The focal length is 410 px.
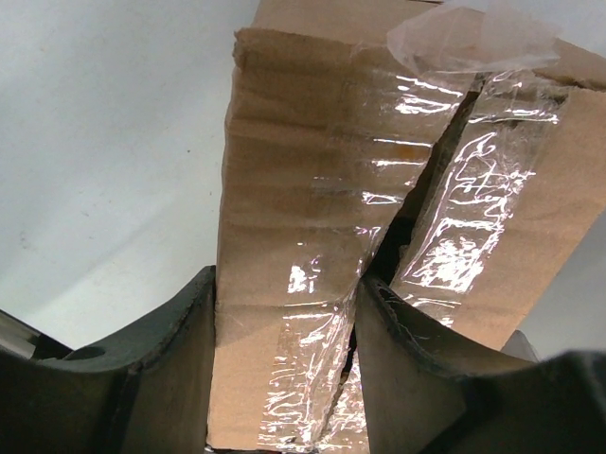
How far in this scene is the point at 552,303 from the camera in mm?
387

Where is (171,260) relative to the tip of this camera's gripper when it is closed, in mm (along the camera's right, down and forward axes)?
(-77, 3, 104)

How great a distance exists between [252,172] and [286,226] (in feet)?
0.06

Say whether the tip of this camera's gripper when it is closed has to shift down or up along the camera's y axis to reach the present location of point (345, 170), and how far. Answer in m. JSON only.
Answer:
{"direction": "up", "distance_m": 0.033}

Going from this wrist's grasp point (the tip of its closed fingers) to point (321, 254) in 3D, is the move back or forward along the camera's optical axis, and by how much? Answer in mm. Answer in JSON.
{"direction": "back", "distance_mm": 27}

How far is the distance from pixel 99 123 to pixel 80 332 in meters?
0.14

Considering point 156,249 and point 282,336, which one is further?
point 156,249

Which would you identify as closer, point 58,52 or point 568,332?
point 58,52

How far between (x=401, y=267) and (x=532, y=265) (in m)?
0.04

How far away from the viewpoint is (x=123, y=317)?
26.5 cm

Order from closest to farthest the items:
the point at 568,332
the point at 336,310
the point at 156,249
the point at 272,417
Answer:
1. the point at 336,310
2. the point at 272,417
3. the point at 156,249
4. the point at 568,332

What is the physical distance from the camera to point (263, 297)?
12.7cm

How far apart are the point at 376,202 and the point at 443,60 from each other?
0.04 meters

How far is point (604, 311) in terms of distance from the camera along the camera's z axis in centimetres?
42.0

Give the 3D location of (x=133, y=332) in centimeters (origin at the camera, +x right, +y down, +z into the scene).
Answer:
(-3.7, 2.3, 8.7)

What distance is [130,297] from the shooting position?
0.849 feet

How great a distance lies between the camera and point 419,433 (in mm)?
78

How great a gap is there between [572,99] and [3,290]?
11.24 inches

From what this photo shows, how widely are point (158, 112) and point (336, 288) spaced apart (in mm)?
138

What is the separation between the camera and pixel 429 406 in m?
0.07

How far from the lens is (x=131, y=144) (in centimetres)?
21.1

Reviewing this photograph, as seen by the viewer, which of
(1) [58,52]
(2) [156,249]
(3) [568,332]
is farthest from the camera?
(3) [568,332]

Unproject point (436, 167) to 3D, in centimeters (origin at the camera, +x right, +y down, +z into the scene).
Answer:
(3.7, -1.7, 11.5)

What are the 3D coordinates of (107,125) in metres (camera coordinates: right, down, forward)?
(-0.099, -0.051, 0.203)

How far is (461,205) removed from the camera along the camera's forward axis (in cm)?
11.9

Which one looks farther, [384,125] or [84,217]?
[84,217]

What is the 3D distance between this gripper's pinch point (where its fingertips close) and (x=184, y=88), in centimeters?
11.7
